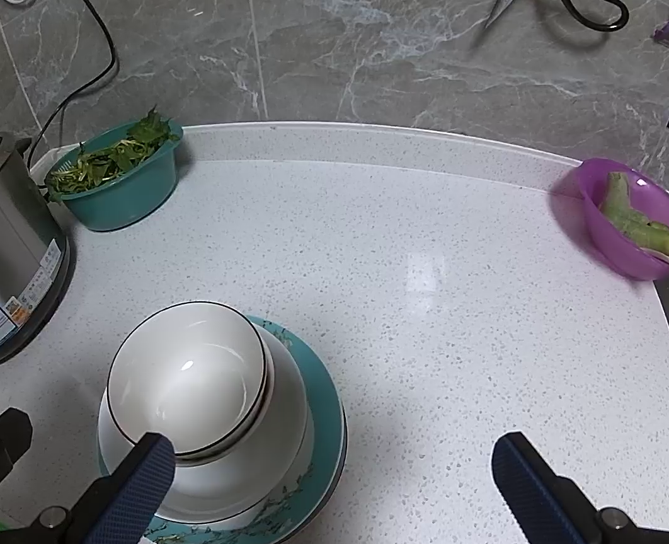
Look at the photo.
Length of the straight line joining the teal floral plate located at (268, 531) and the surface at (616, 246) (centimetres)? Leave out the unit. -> 47.6
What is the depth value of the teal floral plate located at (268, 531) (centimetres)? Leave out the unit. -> 21.4
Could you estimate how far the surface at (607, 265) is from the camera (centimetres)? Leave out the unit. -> 43.9
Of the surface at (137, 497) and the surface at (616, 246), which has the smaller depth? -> surface at (137, 497)
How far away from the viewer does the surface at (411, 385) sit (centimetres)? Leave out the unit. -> 33.2
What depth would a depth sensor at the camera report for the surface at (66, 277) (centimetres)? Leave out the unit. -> 43.0
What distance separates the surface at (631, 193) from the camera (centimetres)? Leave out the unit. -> 46.0
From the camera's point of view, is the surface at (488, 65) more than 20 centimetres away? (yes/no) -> Yes
